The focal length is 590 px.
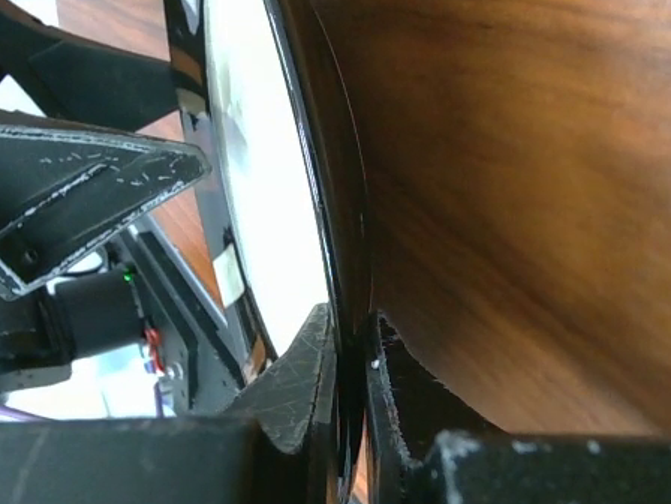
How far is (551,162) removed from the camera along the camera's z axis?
5.49 inches

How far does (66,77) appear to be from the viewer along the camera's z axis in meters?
0.28

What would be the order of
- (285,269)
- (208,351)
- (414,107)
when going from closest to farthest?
(414,107) → (285,269) → (208,351)

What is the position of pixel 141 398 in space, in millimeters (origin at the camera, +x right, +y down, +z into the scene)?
(-201, 152, 620)

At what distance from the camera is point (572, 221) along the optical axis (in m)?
0.14

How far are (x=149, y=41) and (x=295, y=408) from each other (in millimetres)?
338

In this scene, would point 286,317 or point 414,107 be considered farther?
point 286,317

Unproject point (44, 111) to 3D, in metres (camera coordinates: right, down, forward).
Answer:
(-0.142, -0.068, 0.291)

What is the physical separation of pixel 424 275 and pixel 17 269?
0.14 metres

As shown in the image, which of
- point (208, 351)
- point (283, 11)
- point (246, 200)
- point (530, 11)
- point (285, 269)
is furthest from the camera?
point (208, 351)

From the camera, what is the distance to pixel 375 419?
8.1cm

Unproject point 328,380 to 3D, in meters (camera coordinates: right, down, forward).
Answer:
(-0.001, 0.021, 0.098)

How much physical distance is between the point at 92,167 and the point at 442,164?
125mm

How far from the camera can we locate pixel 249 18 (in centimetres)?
20.2

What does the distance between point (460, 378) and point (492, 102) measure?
0.09 metres

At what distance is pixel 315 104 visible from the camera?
106 mm

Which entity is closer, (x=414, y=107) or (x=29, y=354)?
(x=414, y=107)

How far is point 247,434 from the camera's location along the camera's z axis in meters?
0.04

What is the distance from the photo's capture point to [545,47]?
0.438 feet

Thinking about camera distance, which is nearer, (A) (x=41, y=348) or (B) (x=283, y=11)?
(B) (x=283, y=11)

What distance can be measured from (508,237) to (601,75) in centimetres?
4.9

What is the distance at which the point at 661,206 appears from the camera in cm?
11.9

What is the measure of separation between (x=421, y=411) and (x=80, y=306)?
0.41 metres
